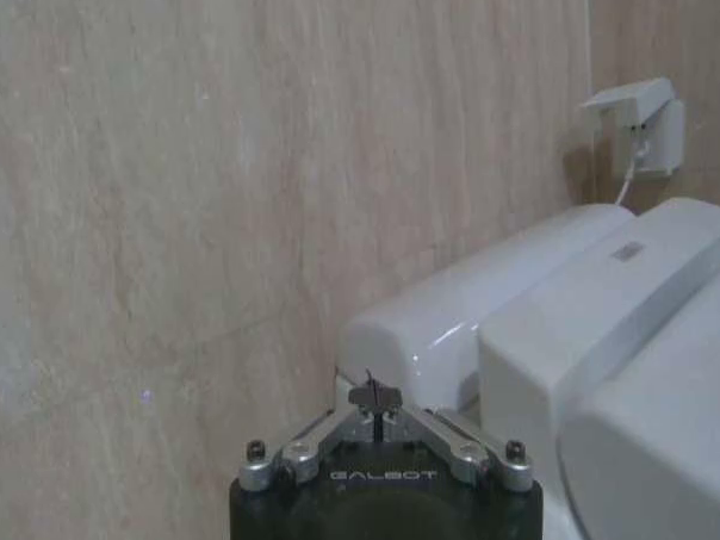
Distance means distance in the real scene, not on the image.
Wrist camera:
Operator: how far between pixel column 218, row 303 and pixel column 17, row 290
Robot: 0.151 metres
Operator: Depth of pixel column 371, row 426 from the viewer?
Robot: 0.152 metres
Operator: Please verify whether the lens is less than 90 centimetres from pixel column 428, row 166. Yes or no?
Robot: yes
